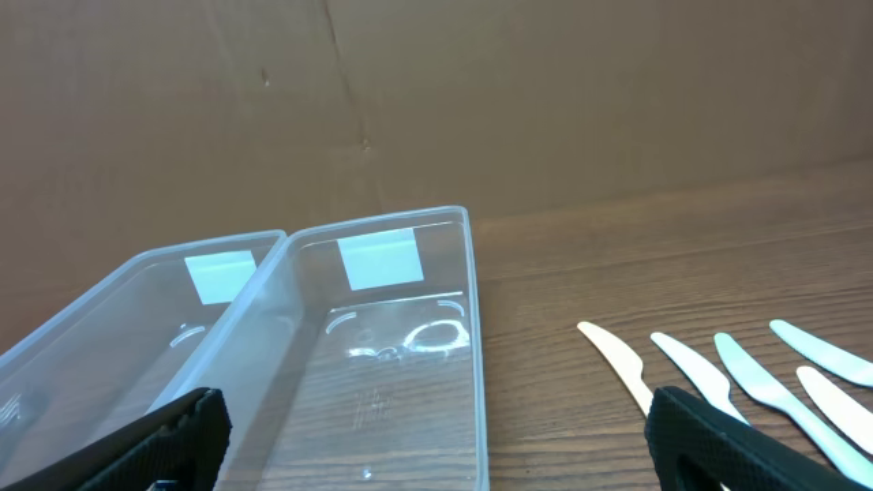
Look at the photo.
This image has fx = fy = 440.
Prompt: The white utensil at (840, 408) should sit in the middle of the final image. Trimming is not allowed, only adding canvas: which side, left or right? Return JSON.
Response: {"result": "right"}

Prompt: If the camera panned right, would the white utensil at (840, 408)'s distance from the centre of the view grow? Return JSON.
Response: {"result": "no"}

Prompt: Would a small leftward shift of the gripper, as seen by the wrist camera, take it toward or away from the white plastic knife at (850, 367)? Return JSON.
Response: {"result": "away from"}

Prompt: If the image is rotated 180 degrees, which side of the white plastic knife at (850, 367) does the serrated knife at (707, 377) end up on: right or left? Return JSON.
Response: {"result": "right"}

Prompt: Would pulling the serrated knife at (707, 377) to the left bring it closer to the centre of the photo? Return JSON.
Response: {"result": "yes"}

